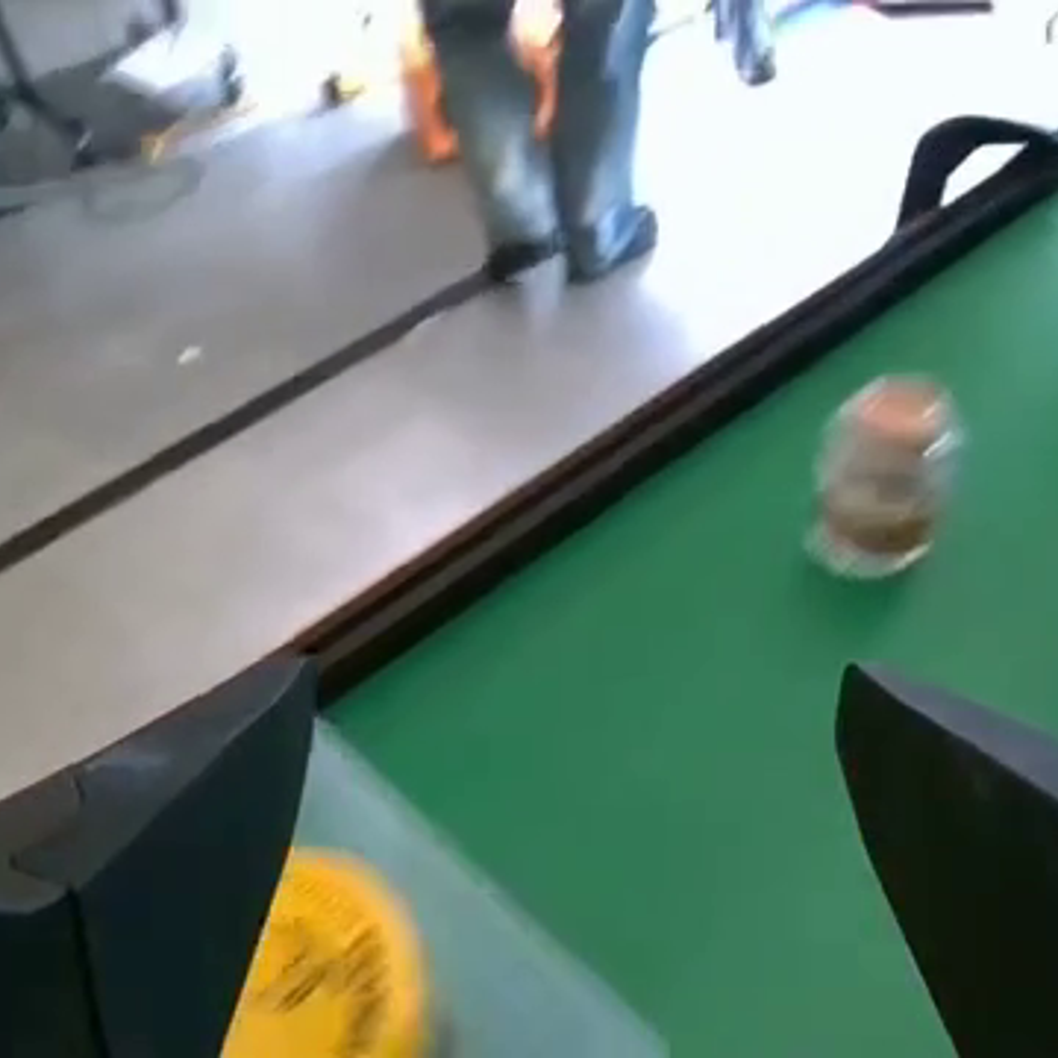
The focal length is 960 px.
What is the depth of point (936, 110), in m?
2.261
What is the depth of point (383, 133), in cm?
248.1
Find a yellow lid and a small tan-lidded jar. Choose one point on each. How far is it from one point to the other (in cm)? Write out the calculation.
Yellow lid: at (336, 997), depth ≈ 14.6 cm
Small tan-lidded jar: at (889, 445), depth ≈ 30.2 cm
Gap across the image ≈ 18.1 cm
Depth gap = 30.2 - 14.6 = 15.6 cm
Total distance = √(gap across the image² + depth gap²) = √(18.1² + 15.6²) = 23.9 cm
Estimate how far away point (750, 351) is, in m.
0.403
